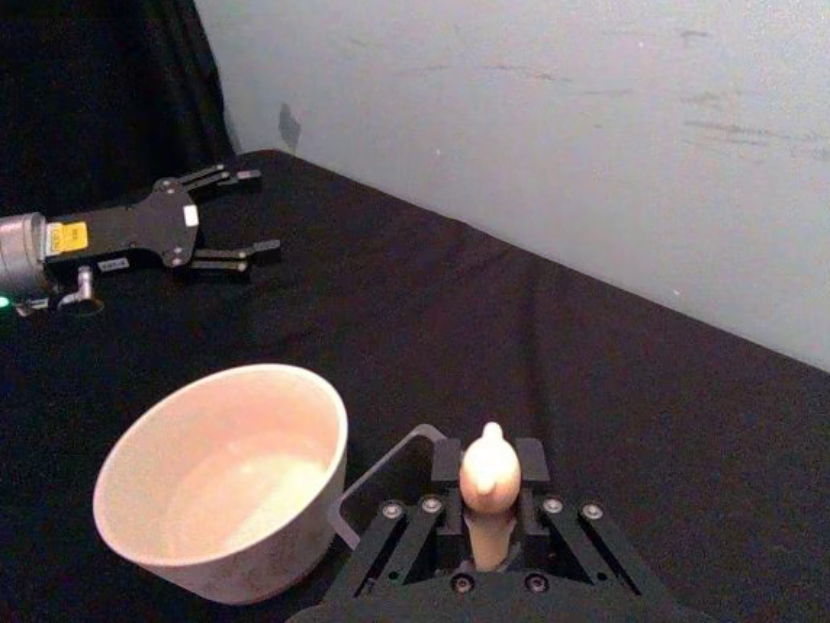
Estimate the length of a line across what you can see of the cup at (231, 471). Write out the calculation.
Actual size ≈ 12.7 cm
Opposite edges: (175, 584), (284, 366)
Size in the image = √((284 - 175)² + (584 - 366)²) = 244 px
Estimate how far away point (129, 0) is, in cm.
85.9
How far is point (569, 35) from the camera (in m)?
0.45
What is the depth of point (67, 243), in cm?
37.8
